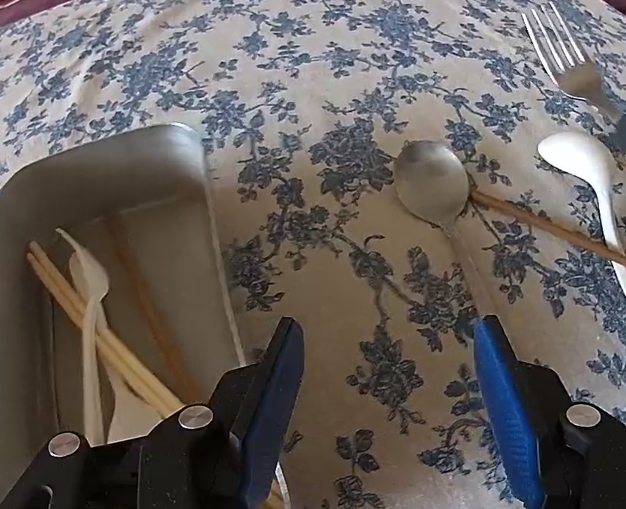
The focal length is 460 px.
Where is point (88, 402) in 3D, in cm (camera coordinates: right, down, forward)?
(-10.3, 6.7, 18.4)

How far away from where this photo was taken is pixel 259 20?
1.344 feet

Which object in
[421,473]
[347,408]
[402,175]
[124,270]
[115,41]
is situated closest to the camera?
[421,473]

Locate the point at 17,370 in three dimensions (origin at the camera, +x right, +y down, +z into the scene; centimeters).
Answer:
(-14.4, 5.8, 18.5)

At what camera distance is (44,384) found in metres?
0.201

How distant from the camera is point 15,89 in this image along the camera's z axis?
0.378 metres

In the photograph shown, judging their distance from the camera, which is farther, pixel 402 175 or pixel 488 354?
pixel 402 175

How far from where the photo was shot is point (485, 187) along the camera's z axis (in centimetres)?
26.3

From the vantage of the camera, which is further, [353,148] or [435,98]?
[435,98]

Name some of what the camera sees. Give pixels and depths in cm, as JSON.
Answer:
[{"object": "metal spoon", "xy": [429, 184], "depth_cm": 26.5}, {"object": "metal tray", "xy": [17, 214], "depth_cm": 21.9}, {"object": "white plastic fork", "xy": [88, 273], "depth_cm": 21.7}, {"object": "white ceramic spoon", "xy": [584, 156], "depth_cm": 24.0}, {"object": "blue floral cloth", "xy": [280, 64], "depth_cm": 35.6}]

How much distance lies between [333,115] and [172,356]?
0.634 feet

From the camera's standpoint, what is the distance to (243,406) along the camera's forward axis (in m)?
0.086

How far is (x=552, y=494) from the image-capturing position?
0.198 feet

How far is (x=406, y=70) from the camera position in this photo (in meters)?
0.341

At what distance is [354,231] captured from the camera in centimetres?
24.9

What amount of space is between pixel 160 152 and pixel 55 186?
68mm

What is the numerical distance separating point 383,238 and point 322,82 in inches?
6.10

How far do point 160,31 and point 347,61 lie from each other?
0.210m
